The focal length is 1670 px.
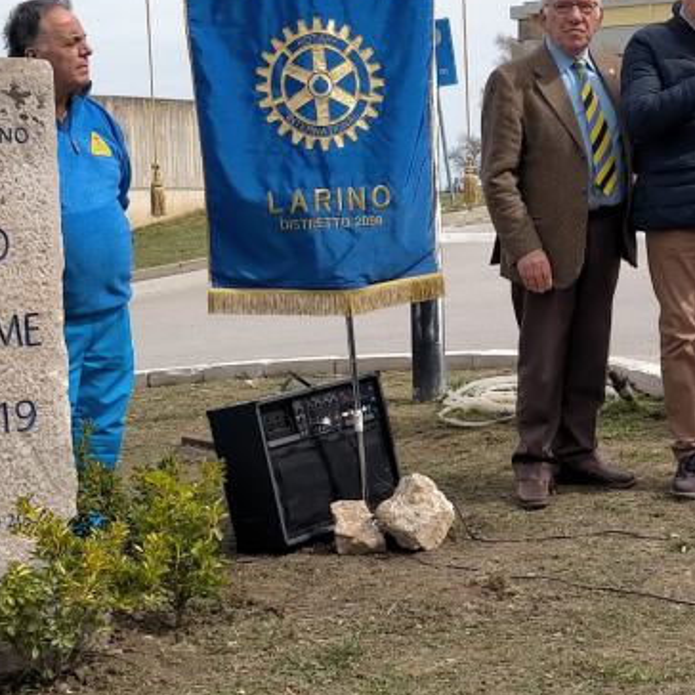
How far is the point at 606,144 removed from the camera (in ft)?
20.4

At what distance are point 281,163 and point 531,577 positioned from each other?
180 centimetres

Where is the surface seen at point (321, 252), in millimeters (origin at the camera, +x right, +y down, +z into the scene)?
(-92, -343, 6071)

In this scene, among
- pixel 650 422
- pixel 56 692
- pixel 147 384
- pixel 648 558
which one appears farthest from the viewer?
pixel 147 384

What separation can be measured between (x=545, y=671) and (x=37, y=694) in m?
1.32

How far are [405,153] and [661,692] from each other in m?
2.58

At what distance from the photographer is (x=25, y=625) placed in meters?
4.24

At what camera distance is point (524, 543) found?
570cm

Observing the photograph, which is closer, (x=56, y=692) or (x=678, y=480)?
(x=56, y=692)

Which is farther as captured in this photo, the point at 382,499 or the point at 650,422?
the point at 650,422

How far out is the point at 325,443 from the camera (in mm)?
5933

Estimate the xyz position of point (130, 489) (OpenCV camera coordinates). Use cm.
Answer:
(-78, 51, 606)

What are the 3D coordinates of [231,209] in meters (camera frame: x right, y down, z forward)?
(-0.42, -0.50, 6.10)

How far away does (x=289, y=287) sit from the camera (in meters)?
6.10

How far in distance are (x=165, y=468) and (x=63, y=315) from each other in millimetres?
572

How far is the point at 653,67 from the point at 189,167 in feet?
82.9

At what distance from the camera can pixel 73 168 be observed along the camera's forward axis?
17.8 feet

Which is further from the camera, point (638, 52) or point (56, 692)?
point (638, 52)

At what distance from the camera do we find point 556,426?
6.39 meters

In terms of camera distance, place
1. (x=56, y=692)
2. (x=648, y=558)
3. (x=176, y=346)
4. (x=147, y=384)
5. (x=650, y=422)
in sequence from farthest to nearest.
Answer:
(x=176, y=346) > (x=147, y=384) > (x=650, y=422) > (x=648, y=558) > (x=56, y=692)

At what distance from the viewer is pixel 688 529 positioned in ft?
18.8

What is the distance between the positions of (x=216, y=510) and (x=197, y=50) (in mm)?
1882

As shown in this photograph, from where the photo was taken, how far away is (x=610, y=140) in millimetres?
6227
